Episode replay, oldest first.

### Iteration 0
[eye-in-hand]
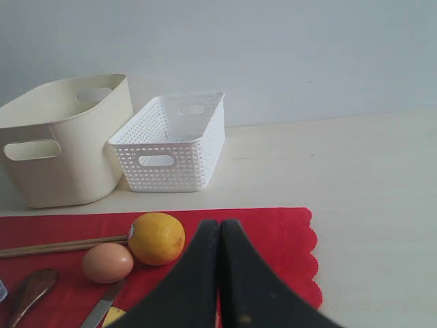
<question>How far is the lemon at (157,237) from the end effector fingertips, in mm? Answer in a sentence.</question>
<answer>It measures 253 millimetres.</answer>
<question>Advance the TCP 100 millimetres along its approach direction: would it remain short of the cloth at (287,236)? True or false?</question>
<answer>true</answer>

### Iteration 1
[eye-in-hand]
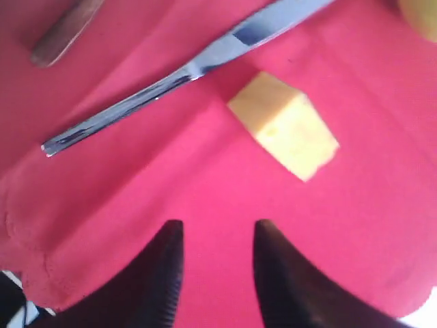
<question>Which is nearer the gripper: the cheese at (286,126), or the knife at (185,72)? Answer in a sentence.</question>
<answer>The answer is the cheese.</answer>

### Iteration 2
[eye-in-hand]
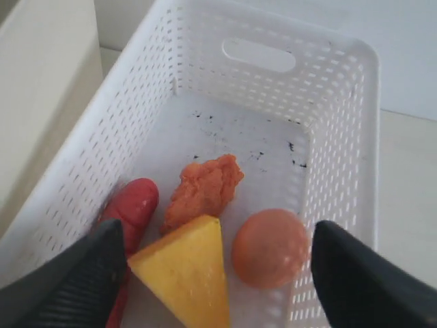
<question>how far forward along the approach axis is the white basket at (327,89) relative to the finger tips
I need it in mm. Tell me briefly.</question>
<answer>Estimated 141 millimetres.</answer>
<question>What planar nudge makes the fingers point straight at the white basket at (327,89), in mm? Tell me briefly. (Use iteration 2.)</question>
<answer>80 millimetres to the right and 30 millimetres up, roughly.</answer>
